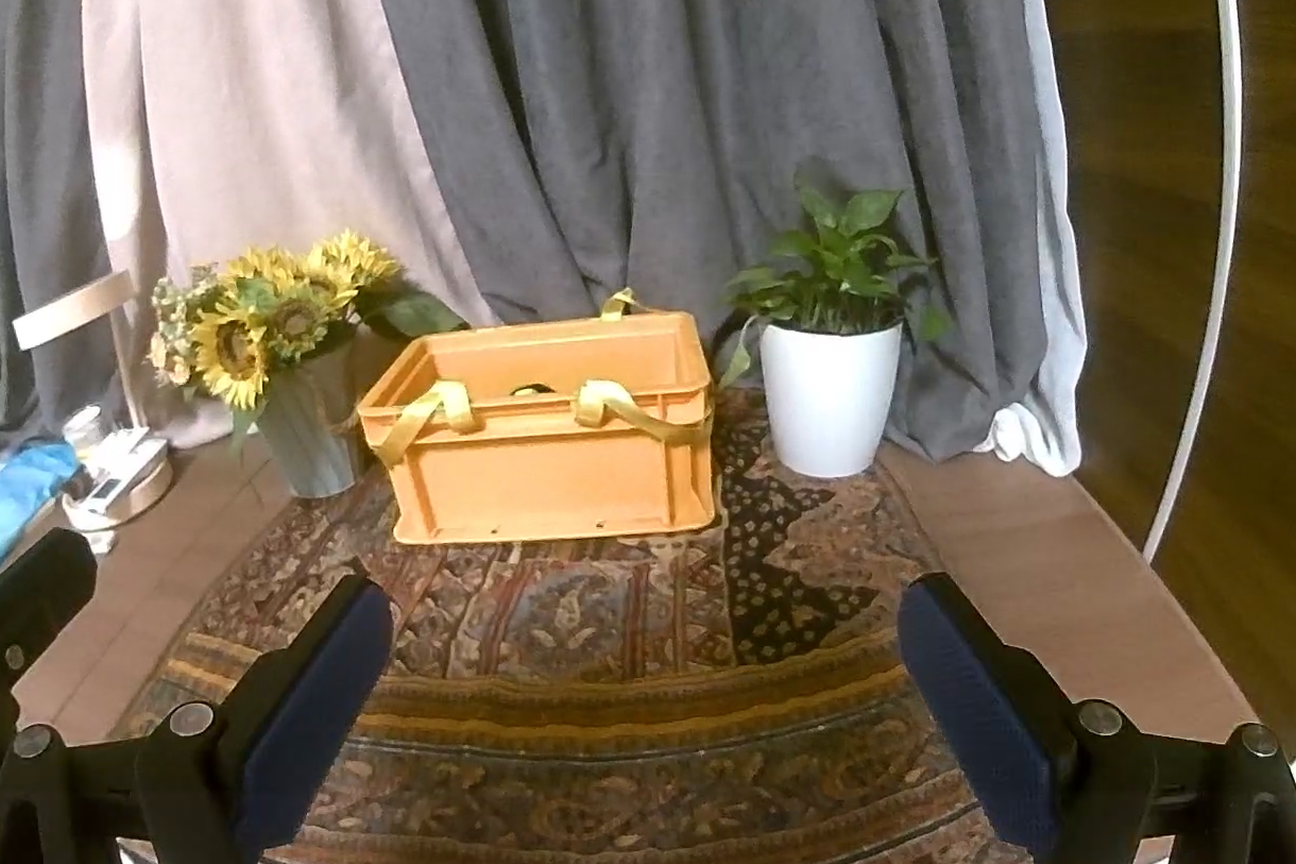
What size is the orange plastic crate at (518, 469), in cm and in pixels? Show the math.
Actual size ≈ 27.9 cm
Edge pixels: (375, 449), (708, 418)
Apparent size = √((708 − 375)² + (449 − 418)²) = 334 px
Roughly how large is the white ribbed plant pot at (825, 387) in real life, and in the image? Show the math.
Actual size ≈ 12.1 cm
Edge pixels: (767, 401), (890, 401)
Apparent size = 890 − 767 = 123 px
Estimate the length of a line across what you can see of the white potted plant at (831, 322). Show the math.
Actual size ≈ 16.7 cm
Edge pixels: (742, 272), (898, 360)
Apparent size = √((898 − 742)² + (360 − 272)²) = 179 px
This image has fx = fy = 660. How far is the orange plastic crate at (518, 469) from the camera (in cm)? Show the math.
Distance from the camera = focal length × actual size ÷ apparent size = 660 × 27.9 ÷ 334 = 55.1 cm
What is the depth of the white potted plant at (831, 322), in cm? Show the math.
Distance from the camera = focal length × actual size ÷ apparent size = 660 × 16.7 ÷ 179 = 61.6 cm
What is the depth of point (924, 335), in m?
0.64
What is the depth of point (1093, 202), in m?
0.50
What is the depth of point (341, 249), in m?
0.63
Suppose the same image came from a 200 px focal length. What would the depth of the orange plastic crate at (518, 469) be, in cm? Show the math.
Distance from the camera = focal length × actual size ÷ apparent size = 200 × 27.9 ÷ 334 = 16.7 cm
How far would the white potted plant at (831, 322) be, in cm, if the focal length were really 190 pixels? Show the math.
Distance from the camera = focal length × actual size ÷ apparent size = 190 × 16.7 ÷ 179 = 17.7 cm
